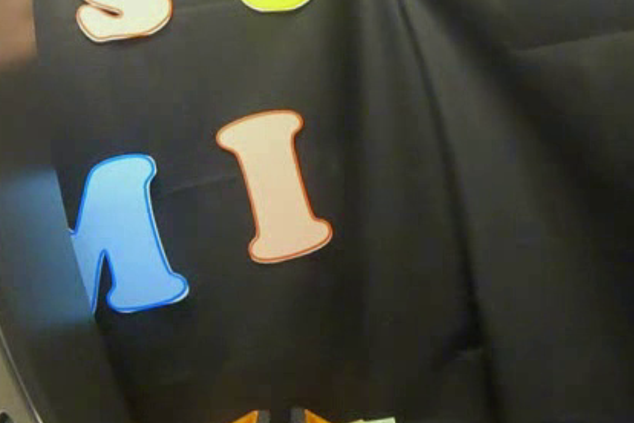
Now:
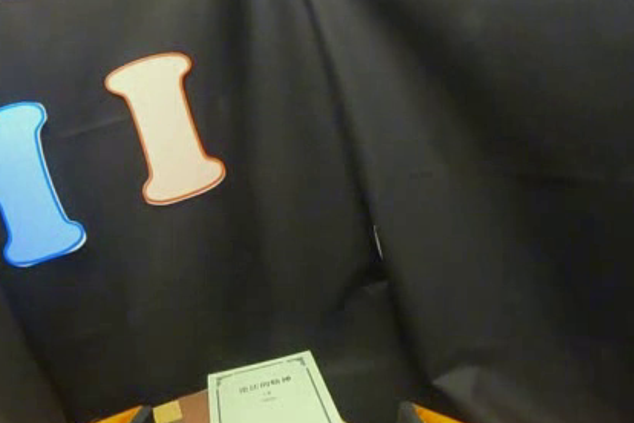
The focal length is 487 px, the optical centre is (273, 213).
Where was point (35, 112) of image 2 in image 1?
[145, 165]
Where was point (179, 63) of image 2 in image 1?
[291, 121]
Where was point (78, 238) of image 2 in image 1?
[181, 290]
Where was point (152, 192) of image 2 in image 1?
[258, 250]
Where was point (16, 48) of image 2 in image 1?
[126, 97]
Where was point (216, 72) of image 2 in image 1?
[327, 131]
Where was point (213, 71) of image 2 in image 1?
[324, 129]
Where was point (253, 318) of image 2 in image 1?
[348, 374]
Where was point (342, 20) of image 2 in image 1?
[455, 80]
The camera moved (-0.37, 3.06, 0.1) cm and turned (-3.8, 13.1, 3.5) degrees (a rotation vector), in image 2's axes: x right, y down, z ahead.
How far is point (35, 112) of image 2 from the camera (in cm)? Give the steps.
In image 1: (145, 165)
Lens distortion: too large to triangulate
Depth ≈ 36.7 cm
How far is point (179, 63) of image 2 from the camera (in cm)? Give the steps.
In image 1: (291, 121)
Lens distortion: too large to triangulate
Depth ≈ 42.1 cm
